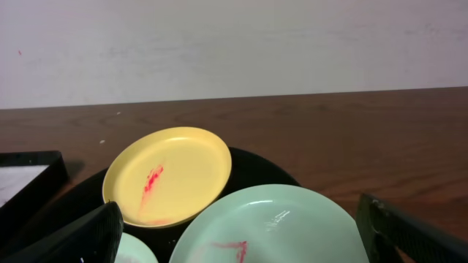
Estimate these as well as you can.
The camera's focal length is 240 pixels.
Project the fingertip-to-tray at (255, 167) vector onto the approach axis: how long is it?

8.9 in

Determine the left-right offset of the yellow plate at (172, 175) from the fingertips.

Left by 3.6 in

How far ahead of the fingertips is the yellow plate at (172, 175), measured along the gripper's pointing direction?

8.7 in

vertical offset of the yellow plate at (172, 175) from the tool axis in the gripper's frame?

Down by 5.4 in

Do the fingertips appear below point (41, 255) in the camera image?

No

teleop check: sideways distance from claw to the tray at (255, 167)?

Right by 1.3 in

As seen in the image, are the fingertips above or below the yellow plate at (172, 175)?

Below

